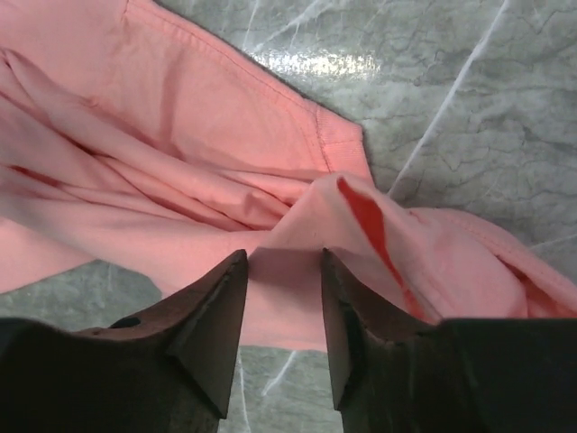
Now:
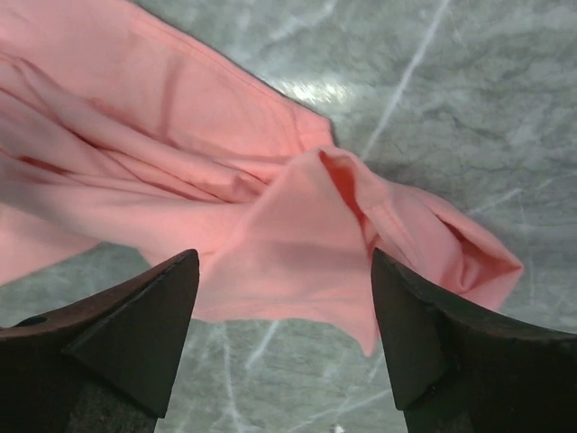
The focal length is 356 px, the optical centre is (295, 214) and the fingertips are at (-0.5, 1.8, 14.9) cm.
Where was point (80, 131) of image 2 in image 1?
[74, 136]
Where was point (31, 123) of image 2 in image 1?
[21, 126]
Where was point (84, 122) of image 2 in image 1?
[77, 125]
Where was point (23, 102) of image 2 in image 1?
[12, 102]
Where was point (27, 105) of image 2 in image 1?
[16, 105]
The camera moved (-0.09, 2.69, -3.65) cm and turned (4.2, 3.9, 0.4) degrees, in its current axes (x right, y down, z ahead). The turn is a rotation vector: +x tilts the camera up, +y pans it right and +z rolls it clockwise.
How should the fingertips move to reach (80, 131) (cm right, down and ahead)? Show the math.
Same point in image 1: (74, 136)
Lens distortion: small
Without the rotation = (74, 136) rotated by (-4.2, -3.9, -0.4) degrees = (42, 162)
Disparity in x = 42 - 80 = -38 px
Pixels from centre = 42 - 295 = -253 px
Depth = (focal length * move right - pixels from centre * move ahead) / disparity = (356 * (-0.09) - (-253) * (-3.65)) / (-38) = (-32.04 - 923.45) / (-38) = -955.49 / (-38) = 25.1 cm
Right of the camera ≈ -15.4 cm
Down from the camera ≈ -6.0 cm
From the fingertips = (right, down, depth) - fingertips = (-15.4, -6.0, 25.1) - (-0.5, 1.8, 14.9) = (-14.9, -7.8, 10.2) cm
Between the fingers? no
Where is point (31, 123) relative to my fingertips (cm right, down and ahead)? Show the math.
Same point in image 1: (21, 126)
Lens distortion: small
Without the rotation = (21, 126) rotated by (-4.2, -3.9, -0.4) degrees = (-16, 151)
Disparity in x = -16 - 31 = -47 px
Pixels from centre = -16 - 295 = -311 px
Depth = (focal length * move right - pixels from centre * move ahead) / disparity = (356 * (-0.09) - (-311) * (-3.65)) / (-47) = (-32.04 - 1135.15) / (-47) = -1167.19 / (-47) = 24.8 cm
Right of the camera ≈ -18.7 cm
Down from the camera ≈ -6.5 cm
From the fingertips = (right, down, depth) - fingertips = (-18.7, -6.5, 24.8) - (-0.5, 1.8, 14.9) = (-18.2, -8.3, 9.9) cm
Between the fingers? no
